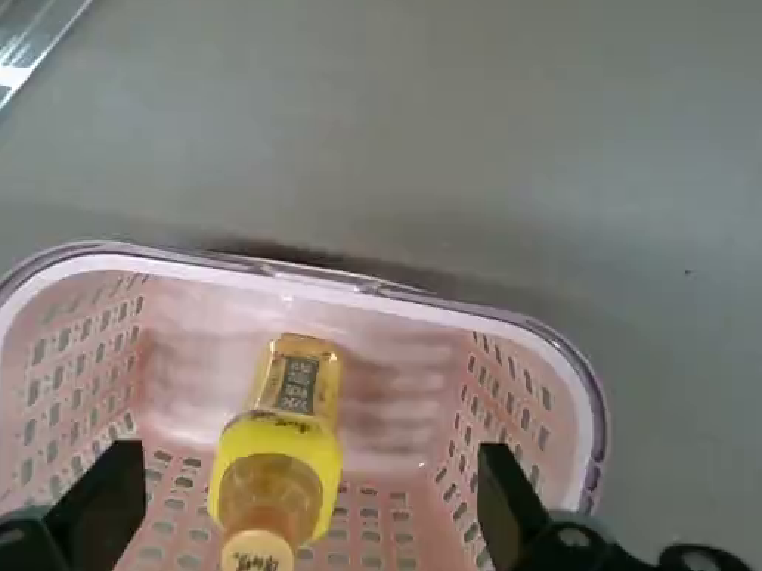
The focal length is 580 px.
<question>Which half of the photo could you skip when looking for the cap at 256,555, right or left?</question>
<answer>right</answer>
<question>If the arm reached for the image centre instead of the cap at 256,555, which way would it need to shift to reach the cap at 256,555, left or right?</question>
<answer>left</answer>
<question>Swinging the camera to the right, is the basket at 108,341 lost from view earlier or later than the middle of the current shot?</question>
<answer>earlier</answer>
